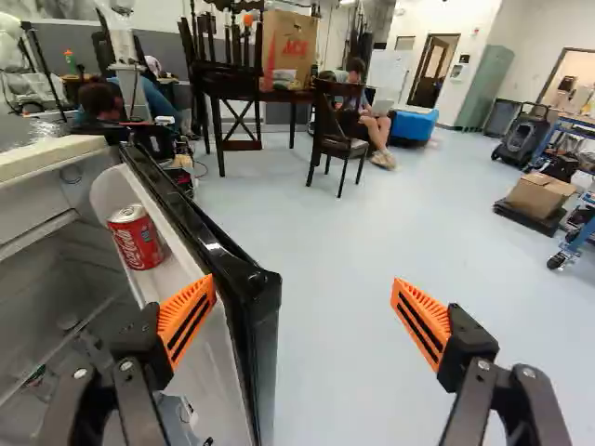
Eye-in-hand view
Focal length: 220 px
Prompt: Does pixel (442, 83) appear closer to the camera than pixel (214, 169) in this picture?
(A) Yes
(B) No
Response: (B) No

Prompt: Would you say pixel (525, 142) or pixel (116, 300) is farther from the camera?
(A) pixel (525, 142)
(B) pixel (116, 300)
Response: (A) pixel (525, 142)

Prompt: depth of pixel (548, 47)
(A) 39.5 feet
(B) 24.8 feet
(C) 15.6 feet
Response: (C) 15.6 feet

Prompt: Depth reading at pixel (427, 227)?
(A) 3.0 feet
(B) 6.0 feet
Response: (B) 6.0 feet

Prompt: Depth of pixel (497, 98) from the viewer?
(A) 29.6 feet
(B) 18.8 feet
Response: (B) 18.8 feet

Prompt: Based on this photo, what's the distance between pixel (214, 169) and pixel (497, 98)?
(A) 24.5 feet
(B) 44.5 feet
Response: (A) 24.5 feet

